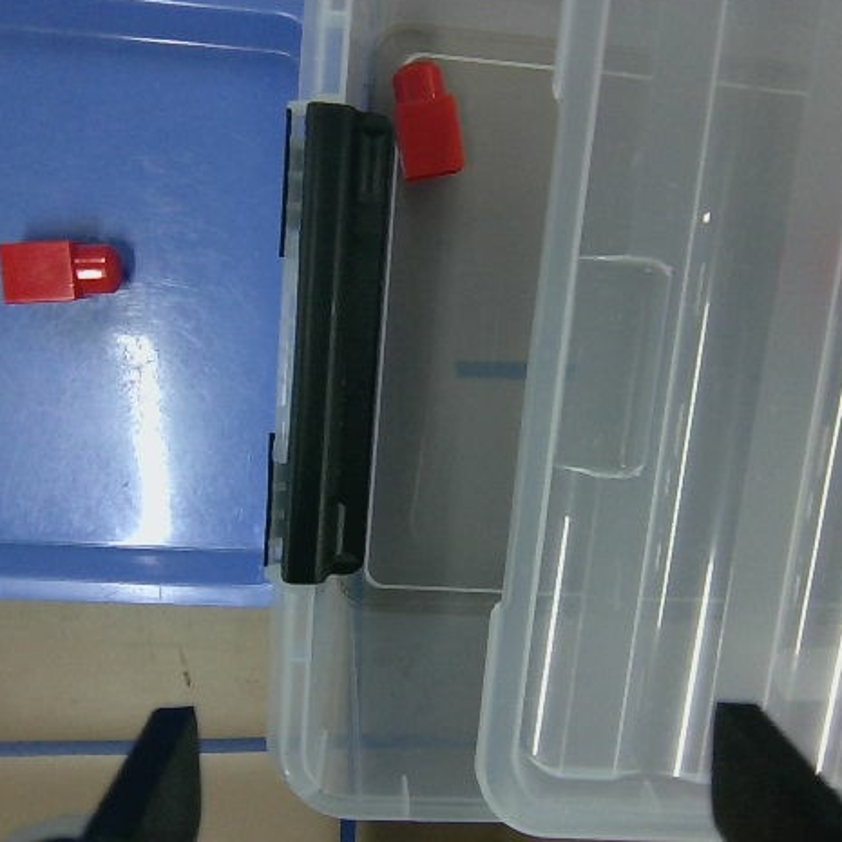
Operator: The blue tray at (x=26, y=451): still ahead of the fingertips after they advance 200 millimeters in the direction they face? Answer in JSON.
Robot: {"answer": true}
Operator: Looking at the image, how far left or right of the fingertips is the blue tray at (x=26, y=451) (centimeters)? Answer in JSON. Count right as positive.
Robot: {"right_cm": -22.4}
